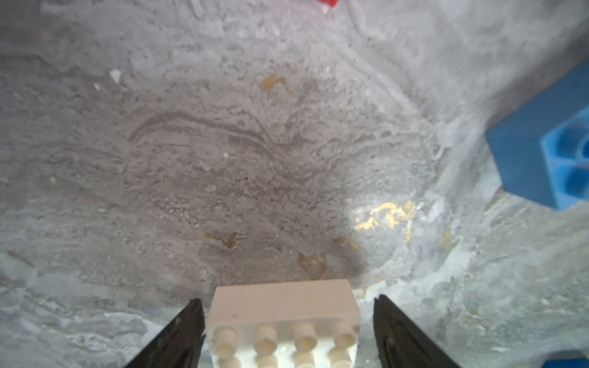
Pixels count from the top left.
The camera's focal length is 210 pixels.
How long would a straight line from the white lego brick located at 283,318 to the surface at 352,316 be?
The Euclidean distance from the white lego brick located at 283,318 to the surface at 352,316 measures 1.1 inches.
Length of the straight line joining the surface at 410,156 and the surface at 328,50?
The surface at 410,156 and the surface at 328,50 sit about 2.0 inches from each other.
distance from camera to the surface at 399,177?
The range from the camera to the surface at 399,177 is 3.5 inches.
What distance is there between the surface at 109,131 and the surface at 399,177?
The distance of the surface at 109,131 from the surface at 399,177 is about 4.5 inches.
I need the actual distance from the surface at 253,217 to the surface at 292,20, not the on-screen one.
The 3D distance between the surface at 253,217 and the surface at 292,20 comes to 2.7 inches.
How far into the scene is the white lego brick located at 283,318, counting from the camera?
From the viewpoint of this photo, the white lego brick located at 283,318 is 3.1 inches away.
